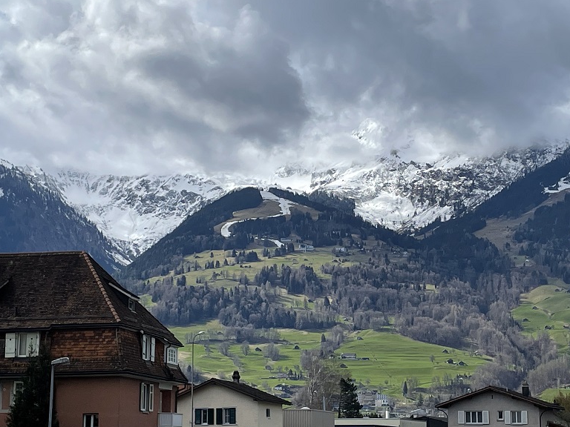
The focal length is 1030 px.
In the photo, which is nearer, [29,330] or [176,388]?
[29,330]

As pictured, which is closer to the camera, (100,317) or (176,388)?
(100,317)

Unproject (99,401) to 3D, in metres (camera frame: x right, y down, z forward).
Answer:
(-11.66, 11.80, 64.57)

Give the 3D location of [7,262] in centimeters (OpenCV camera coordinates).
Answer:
(-1958, 343, 7268)

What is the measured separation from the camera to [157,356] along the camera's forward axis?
73186 millimetres

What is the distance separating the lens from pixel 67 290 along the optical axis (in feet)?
227

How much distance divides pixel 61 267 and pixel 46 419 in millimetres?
14172

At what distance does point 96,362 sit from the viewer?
64688mm

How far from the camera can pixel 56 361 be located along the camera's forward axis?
182 ft

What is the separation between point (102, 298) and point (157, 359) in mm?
7625

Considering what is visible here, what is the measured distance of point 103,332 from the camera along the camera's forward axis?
65618 millimetres

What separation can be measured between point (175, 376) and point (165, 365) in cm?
145

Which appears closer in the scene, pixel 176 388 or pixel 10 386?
pixel 10 386

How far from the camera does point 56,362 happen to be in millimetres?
55246

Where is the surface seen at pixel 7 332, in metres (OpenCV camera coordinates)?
(-17.88, 7.68, 66.38)

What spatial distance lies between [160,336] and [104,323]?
8.15m

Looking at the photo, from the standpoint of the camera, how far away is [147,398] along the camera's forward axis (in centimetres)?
7038

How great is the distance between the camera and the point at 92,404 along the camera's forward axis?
212 ft

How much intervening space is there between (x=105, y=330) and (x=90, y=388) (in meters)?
3.69

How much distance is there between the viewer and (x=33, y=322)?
2616 inches

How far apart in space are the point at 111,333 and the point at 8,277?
10.0 metres
